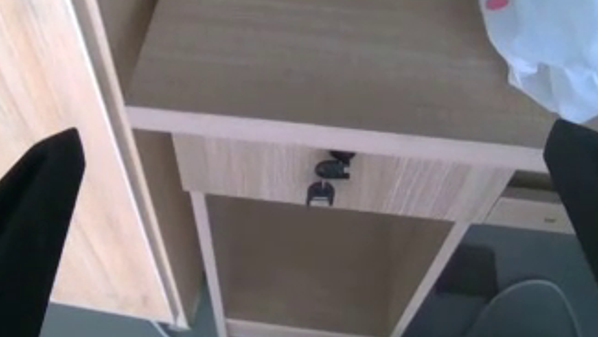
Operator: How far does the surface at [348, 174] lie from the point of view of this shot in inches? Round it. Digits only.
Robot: 21
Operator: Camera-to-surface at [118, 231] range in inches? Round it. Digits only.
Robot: 30
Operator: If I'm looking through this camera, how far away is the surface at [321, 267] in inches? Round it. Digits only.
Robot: 42
